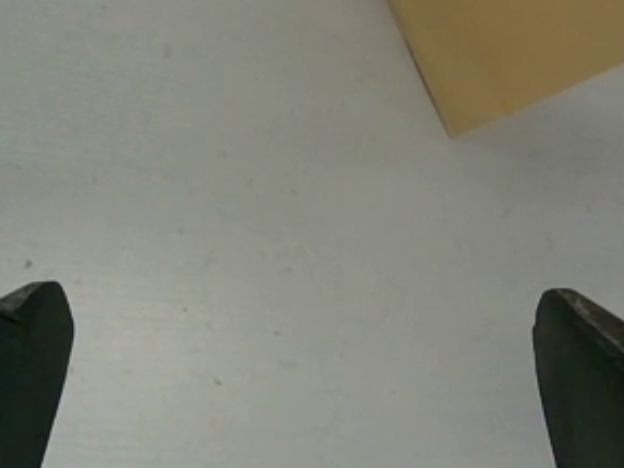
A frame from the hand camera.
Who is nearer to the camera, pixel <256, 27> or pixel <505, 202>? Answer: That's pixel <256, 27>.
At what distance from the camera does pixel <358, 300> appear? Answer: Looks like 16.6 in.
distance from camera to pixel <618, 79>? Answer: 22.9 in.
Between pixel <605, 57> and pixel <614, 261>, which is nearer the lens? Answer: Pixel <605, 57>, by the look of it.
Distance between pixel <505, 202> and pixel <198, 313> please Answer: ~8.2 in
Compute the depth of pixel <198, 313> in camera coordinates. Answer: Roughly 14.7 in from the viewpoint.
What's the spatial distance between pixel <614, 261> and pixel <618, 79>? Answer: Close to 5.3 in.
Let me check the distance from pixel <358, 300> to pixel <605, 57>. Answer: ~6.5 in
